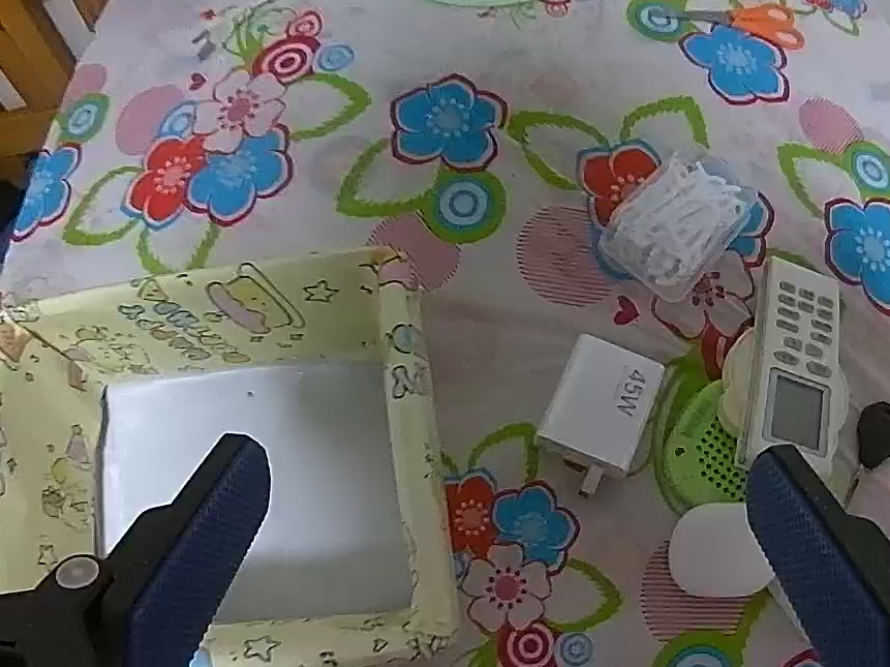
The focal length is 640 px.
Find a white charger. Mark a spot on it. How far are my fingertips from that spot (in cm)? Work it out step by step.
Where the fingertips would meet: at (502, 432), depth ≈ 13.1 cm
White charger: at (603, 400), depth ≈ 28.9 cm
Forward = object depth - fingertip depth = 28.9 - 13.1 = 15.8 cm
Right of the fingertips ≈ 4.7 cm
Down from the fingertips ≈ 2.8 cm
Distance = √(forward² + right² + down²) = √(15.8² + 4.7² + 2.8²) = 16.7 cm
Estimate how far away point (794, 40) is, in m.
0.45
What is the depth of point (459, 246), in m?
0.36
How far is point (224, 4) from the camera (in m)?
0.46
